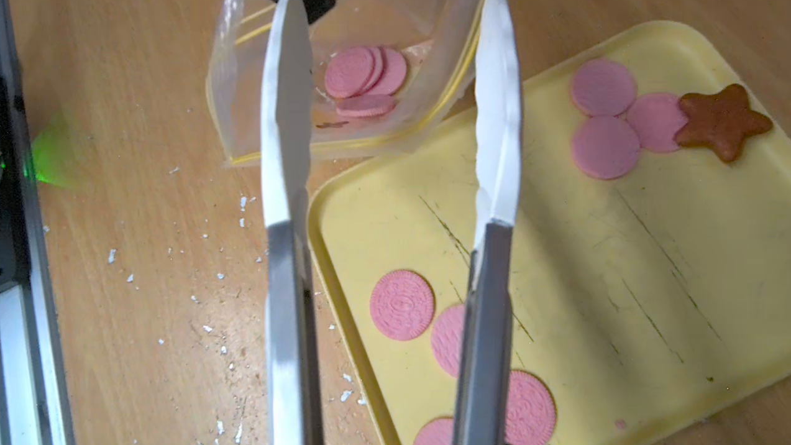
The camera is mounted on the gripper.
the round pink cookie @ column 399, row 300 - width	42 mm
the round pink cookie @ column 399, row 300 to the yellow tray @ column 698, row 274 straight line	184 mm
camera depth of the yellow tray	257 mm
